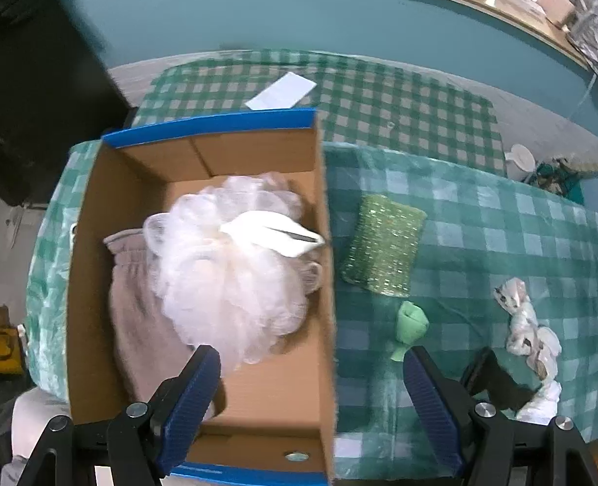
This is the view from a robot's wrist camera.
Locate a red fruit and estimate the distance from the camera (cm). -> no red fruit in this image
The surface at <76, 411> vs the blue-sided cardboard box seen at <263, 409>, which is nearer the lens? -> the surface at <76, 411>
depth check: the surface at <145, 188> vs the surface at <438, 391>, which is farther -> the surface at <145, 188>
